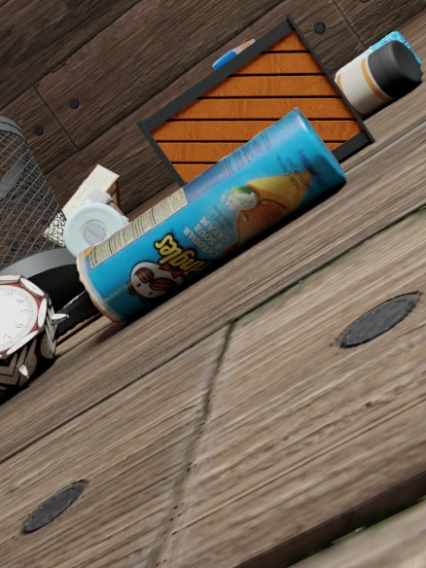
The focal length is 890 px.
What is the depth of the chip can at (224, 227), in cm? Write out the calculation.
Edge pixels: (92, 301), (326, 144)
Physical size across the view ≈ 23.7 cm
Size in pixels = √((326 - 92)² + (301 - 144)²) = 282 px
Depth = focal length · physical size / size in pixels = 890 · 23.7 / 282 = 74.8 cm
